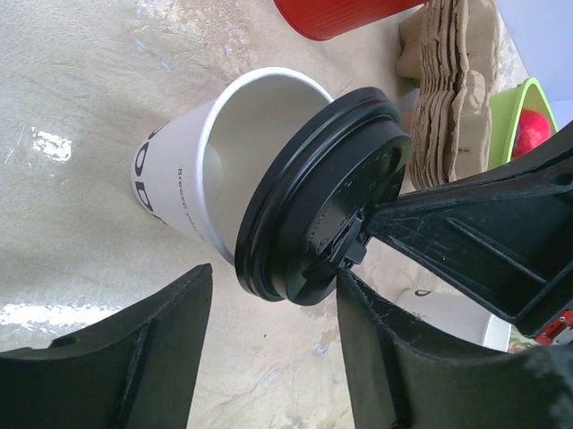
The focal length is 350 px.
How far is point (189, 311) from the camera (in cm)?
11.4
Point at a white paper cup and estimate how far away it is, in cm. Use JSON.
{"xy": [452, 313], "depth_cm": 38.0}
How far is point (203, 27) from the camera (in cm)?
23.1
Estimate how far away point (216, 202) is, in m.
0.24
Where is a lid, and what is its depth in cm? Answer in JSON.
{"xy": [341, 165], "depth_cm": 11.5}
